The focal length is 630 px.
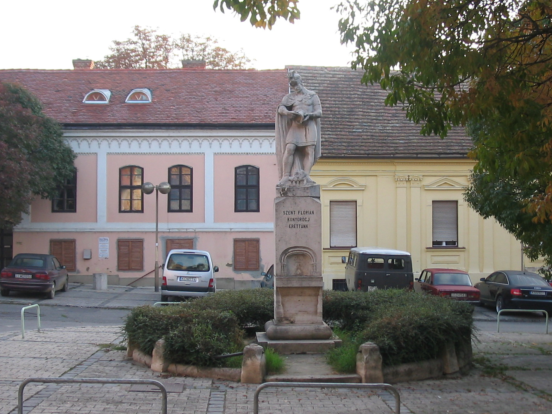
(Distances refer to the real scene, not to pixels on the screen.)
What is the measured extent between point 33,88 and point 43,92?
0.68 metres

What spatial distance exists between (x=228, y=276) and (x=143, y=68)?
15512 millimetres

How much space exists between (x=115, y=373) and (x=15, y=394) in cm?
158

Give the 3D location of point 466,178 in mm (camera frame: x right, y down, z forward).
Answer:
(8338, -1268, 27594)

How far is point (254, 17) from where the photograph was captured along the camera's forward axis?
7849 millimetres

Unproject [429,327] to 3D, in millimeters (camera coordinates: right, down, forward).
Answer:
(2265, 1779, 9317)

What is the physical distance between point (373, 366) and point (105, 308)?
13.6m

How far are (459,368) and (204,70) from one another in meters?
25.3

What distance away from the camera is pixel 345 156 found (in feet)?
89.6

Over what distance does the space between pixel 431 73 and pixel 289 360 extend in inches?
190

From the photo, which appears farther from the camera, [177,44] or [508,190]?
[177,44]

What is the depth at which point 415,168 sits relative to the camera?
27.8m

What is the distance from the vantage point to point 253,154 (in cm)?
2847

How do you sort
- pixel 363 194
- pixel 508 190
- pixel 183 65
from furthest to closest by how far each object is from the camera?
1. pixel 183 65
2. pixel 363 194
3. pixel 508 190

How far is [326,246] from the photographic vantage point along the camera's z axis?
2771cm

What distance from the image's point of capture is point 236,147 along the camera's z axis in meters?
28.5

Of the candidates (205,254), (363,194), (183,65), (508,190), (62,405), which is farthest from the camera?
(183,65)

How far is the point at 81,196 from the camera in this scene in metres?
28.3

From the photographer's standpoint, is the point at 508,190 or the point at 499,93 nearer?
the point at 499,93

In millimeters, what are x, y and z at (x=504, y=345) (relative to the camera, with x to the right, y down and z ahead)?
(4898, 2967, 13470)

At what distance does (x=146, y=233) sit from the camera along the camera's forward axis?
1105 inches

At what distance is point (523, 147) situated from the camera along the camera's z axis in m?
8.17

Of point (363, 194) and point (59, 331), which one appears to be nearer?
point (59, 331)
